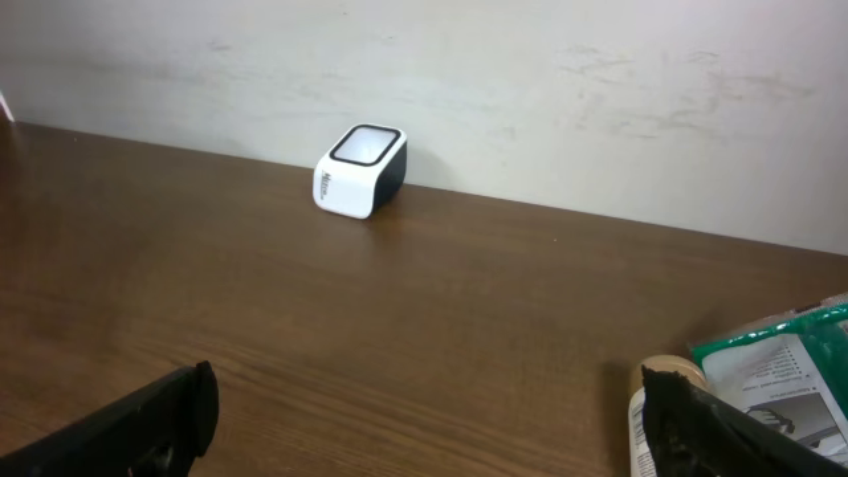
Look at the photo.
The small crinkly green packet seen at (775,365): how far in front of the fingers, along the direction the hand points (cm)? Only counting the approach direction, the small crinkly green packet seen at (775,365) is forward of the fingertip plane by 15.6 cm.
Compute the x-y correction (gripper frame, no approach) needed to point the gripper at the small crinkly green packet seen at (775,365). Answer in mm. The sideways and vertical offset from the gripper's axis to the small crinkly green packet seen at (775,365) is 239 mm to the right and 127 mm down.
